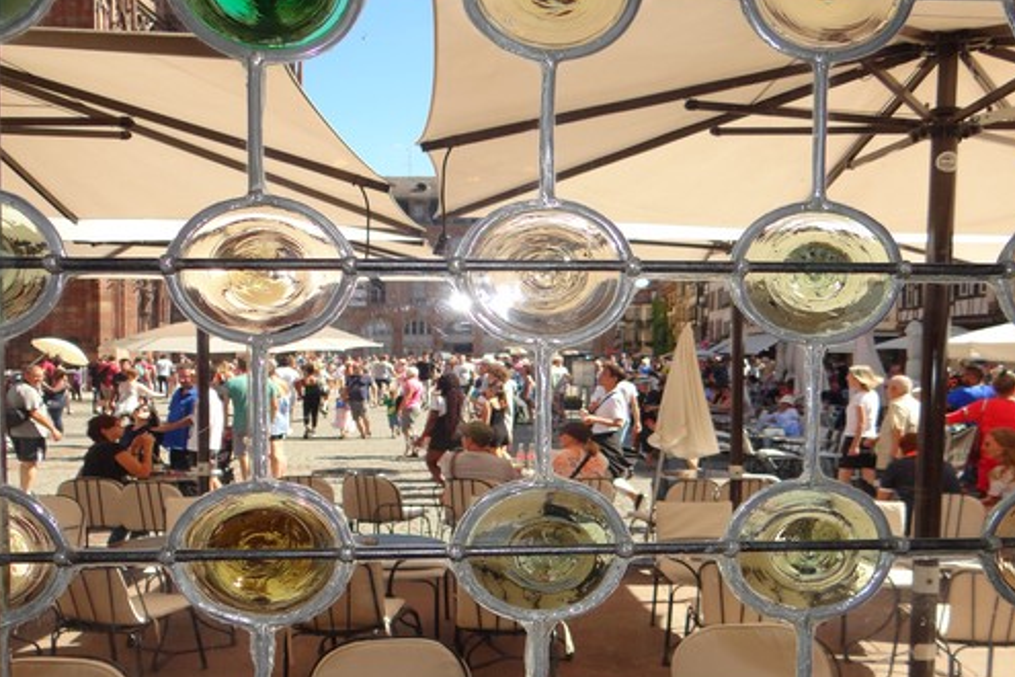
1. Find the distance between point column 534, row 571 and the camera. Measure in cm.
Looks like 240.3 cm.
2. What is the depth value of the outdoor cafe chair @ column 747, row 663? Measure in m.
Roughly 4.067 m from the viewpoint.
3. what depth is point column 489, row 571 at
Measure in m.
2.380 m or so.
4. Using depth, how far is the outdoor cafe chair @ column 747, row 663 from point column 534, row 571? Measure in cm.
Approximately 184.3 cm.
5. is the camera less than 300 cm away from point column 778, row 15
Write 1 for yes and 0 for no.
1
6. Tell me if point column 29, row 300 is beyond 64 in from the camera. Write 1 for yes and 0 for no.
1
